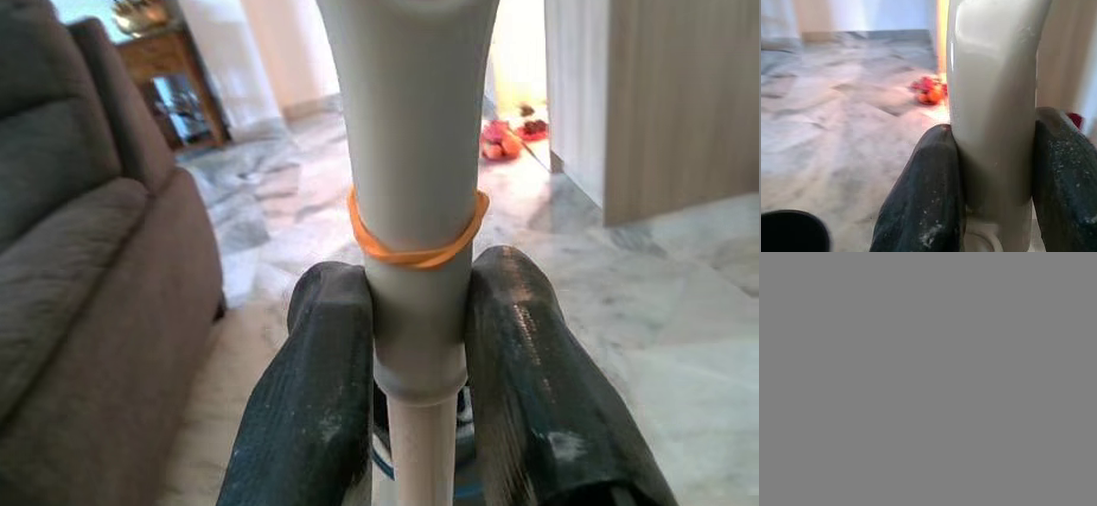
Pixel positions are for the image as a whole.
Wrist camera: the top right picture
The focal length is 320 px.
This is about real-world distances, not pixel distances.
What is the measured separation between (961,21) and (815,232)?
2.743 ft

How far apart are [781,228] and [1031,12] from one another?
2.980ft

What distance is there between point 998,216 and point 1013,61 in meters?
0.04

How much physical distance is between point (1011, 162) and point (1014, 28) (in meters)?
0.03

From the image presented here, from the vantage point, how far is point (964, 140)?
0.08 meters

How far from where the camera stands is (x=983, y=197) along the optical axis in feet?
0.26

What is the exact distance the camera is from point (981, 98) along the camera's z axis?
0.234 ft

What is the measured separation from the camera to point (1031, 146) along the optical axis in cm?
7.4

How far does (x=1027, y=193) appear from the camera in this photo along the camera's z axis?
82 millimetres

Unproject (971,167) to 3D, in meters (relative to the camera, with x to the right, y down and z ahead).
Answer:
(0.011, 0.010, 0.077)

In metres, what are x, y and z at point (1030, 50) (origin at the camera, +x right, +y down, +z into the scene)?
(0.022, -0.016, 0.067)

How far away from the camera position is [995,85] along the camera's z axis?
0.07 m

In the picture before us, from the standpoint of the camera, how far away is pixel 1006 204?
79 millimetres

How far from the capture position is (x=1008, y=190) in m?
0.08
